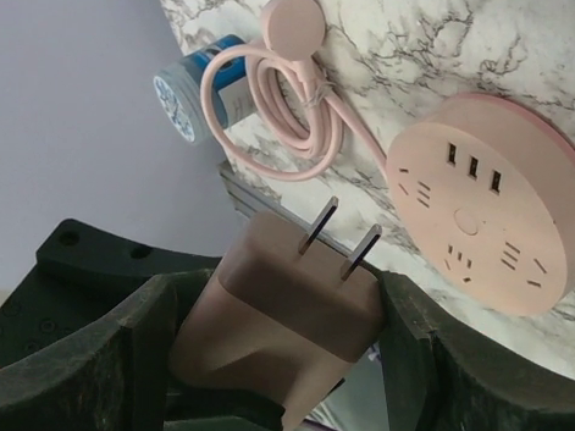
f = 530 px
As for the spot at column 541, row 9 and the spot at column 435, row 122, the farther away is the spot at column 435, row 122.
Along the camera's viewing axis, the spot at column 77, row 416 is eight centimetres out.
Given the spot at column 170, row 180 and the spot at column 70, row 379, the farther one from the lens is the spot at column 170, row 180.
